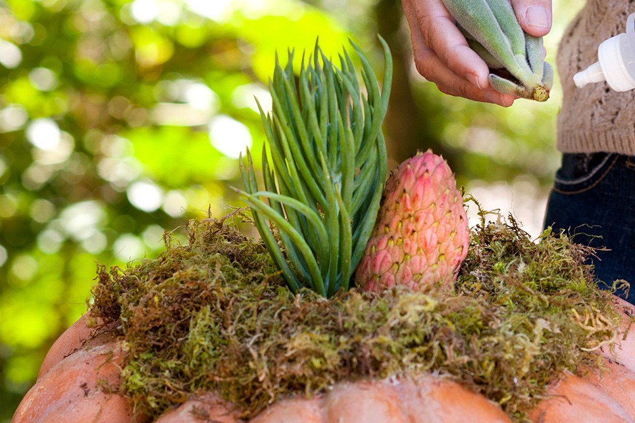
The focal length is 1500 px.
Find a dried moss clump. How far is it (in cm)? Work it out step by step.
Position in the image: (349, 329)
Edge pixels: (100, 325), (619, 316)
Span in pixels = sqrt((619 - 100)^2 + (325 - 316)^2) = 519 px
Real span: about 28.2 cm
Distance from the camera = focal length * real span / span in pixels = 1500 * 28.2 / 519 = 81.5 cm
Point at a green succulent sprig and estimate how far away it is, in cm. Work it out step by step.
Position in the image: (320, 168)
Edge pixels: (304, 286), (351, 43)
Span in pixels = sqrt((351 - 304)^2 + (286 - 43)^2) = 248 px
Real span: about 13.9 cm
Distance from the camera = focal length * real span / span in pixels = 1500 * 13.9 / 248 = 84.1 cm
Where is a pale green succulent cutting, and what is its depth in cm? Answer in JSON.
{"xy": [497, 34], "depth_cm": 88.5}
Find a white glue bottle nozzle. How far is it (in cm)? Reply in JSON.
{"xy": [614, 66], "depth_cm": 93.0}
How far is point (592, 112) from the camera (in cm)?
114.4
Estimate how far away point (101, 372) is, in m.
0.850
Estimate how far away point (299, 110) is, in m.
0.852
